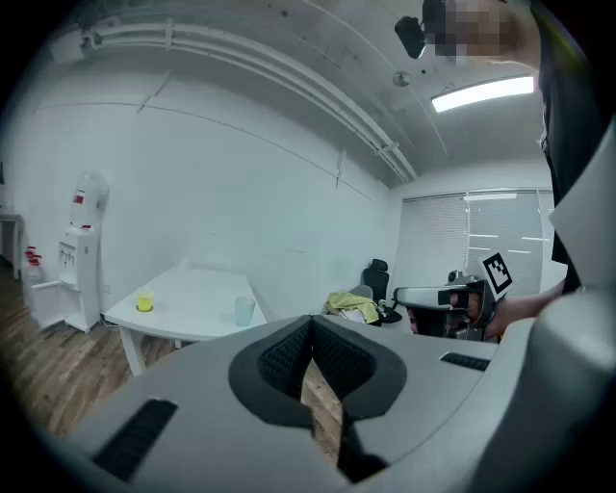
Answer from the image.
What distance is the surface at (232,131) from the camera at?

Around 1.08m

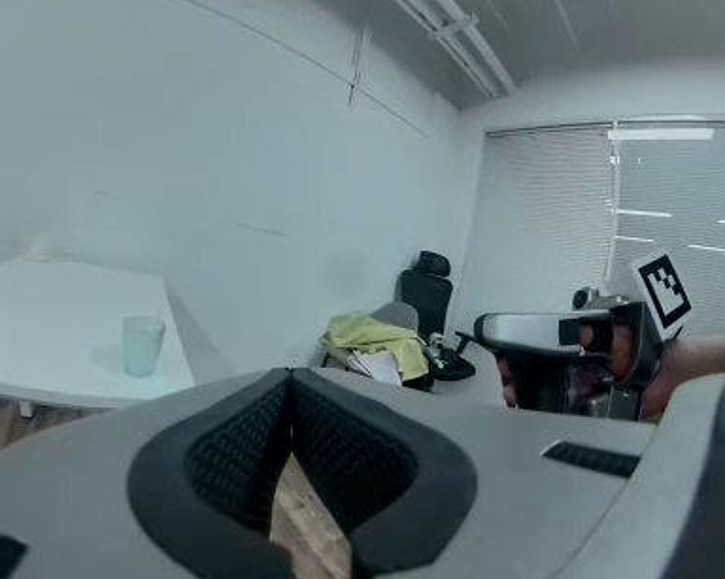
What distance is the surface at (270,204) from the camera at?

Around 1.39m

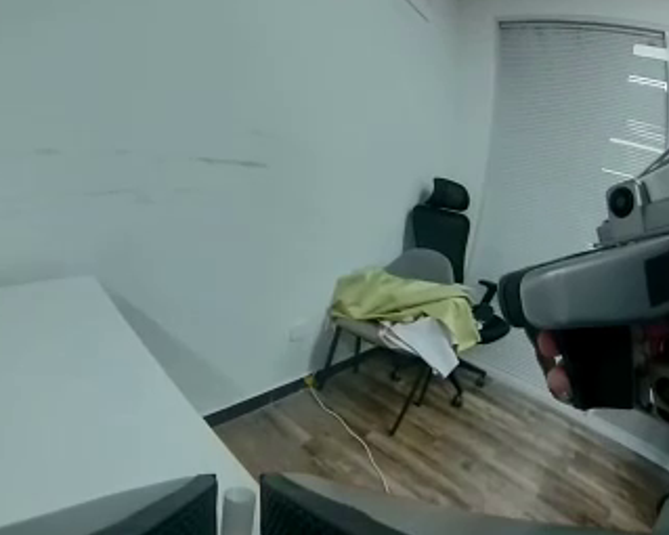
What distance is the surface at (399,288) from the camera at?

Around 1.50m

